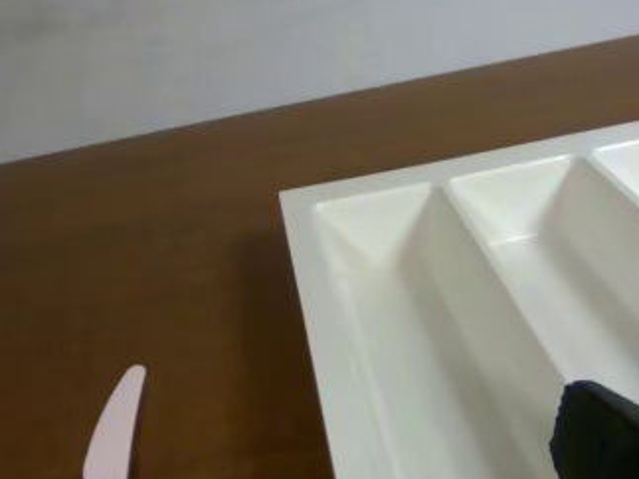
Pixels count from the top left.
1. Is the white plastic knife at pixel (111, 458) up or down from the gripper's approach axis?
In the gripper's own frame, pointing straight at the white plastic knife at pixel (111, 458) requires the gripper to move down.
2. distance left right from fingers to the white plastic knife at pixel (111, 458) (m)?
Maybe 0.067m left.
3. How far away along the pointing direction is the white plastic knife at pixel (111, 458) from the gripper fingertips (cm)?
The white plastic knife at pixel (111, 458) is 14.6cm ahead.
